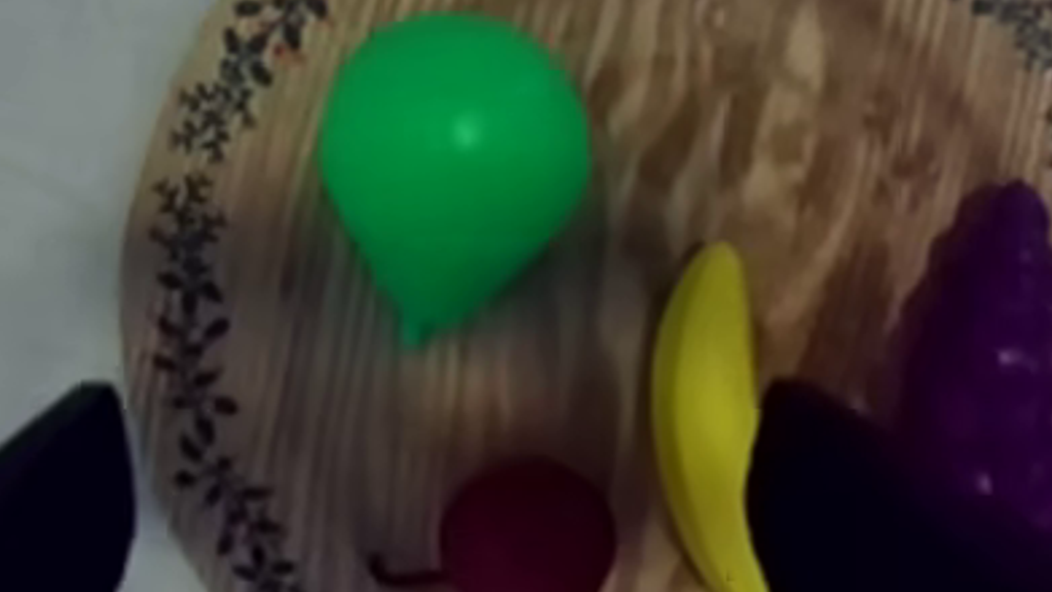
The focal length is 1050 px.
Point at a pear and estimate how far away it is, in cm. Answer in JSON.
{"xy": [453, 152], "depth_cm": 24.6}
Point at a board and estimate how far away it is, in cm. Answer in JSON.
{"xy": [789, 14], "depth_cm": 29.2}
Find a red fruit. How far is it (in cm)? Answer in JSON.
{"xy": [526, 544], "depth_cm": 26.9}
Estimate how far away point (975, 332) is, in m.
0.249
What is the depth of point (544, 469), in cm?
28.4
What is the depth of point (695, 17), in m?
0.296
